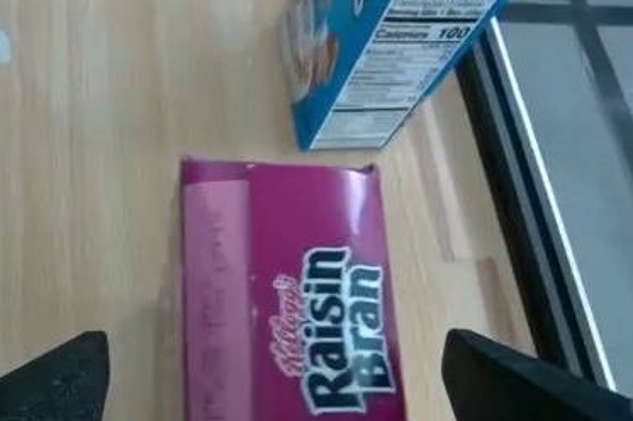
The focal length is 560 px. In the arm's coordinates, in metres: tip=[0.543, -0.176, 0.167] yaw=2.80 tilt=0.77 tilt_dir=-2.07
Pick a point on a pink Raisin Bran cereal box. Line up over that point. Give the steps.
Pink Raisin Bran cereal box: pixel (282, 355)
Spot straight below the gripper: (292, 360)
Offset right in the picture ≈ -0.004 m
Offset up in the picture ≈ -0.003 m
Picture right, in the arm's axes = (cos(yaw), sin(yaw)) = (cos(2.80), sin(2.80)) = (-0.942, 0.335)
Picture up, in the arm's axes = (-sin(yaw), cos(yaw)) = (-0.335, -0.942)
Move = offset right × picture right + offset up × picture up = -0.004 × (-0.942, 0.335) + (-0.003) × (-0.335, -0.942) = (0.005, 0.001) m
Goal = tip + move = (0.543, -0.176) + (0.005, 0.001) = (0.548, -0.175) m
Length of the move = √(0.005² + 0.001²) = 0.005 m
Already lined up (within 0.02 m)? 0.005 < 0.02, so yes
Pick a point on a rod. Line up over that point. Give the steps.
Rod: pixel (547, 219)
Spot straight below the gripper: (292, 360)
Offset right in the picture ≈ 0.181 m
Offset up in the picture ≈ 0.116 m
Picture right, in the arm's axes = (cos(yaw), sin(yaw)) = (cos(2.80), sin(2.80)) = (-0.942, 0.335)
Picture up, in the arm's axes = (-sin(yaw), cos(yaw)) = (-0.335, -0.942)
Move = offset right × picture right + offset up × picture up = 0.181 × (-0.942, 0.335) + 0.116 × (-0.335, -0.942) = (-0.209, -0.049) m
Goal = tip + move = (0.543, -0.176) + (-0.209, -0.049) = (0.334, -0.225) m
Length of the move = √((-0.209)² + (-0.049)²) = 0.215 m
Already lined up (within 0.02 m)? 0.215 ≥ 0.02, so no
